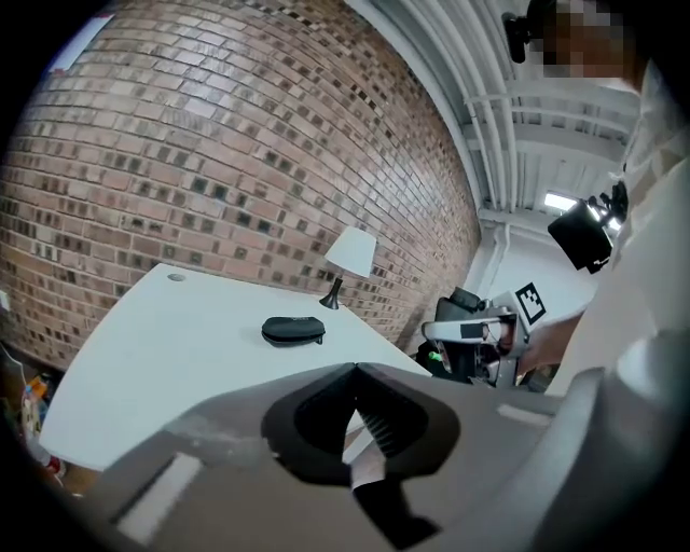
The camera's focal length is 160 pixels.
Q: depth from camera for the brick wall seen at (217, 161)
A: 375 mm.
